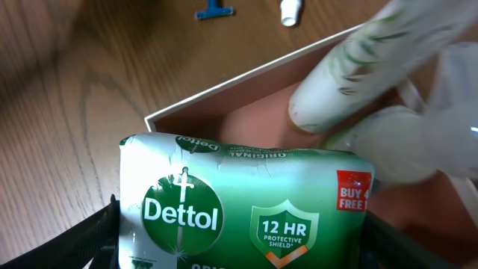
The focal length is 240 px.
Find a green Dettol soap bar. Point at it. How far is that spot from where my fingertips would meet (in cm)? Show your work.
Where the fingertips would meet: at (236, 222), depth ≈ 9.5 cm
Green Dettol soap bar: at (231, 206), depth ≈ 7.4 cm
Forward = object depth - fingertip depth = 7.4 - 9.5 = -2.1 cm
Right of the fingertips ≈ -0.1 cm
Down from the fingertips ≈ -1.2 cm
Straight-line distance = sqrt(forward^2 + right^2 + down^2) = sqrt((-2.1)^2 + (-0.1)^2 + (-1.2)^2) = 2.4 cm
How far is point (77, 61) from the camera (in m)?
0.275
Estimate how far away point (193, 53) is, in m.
0.278
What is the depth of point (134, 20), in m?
0.284
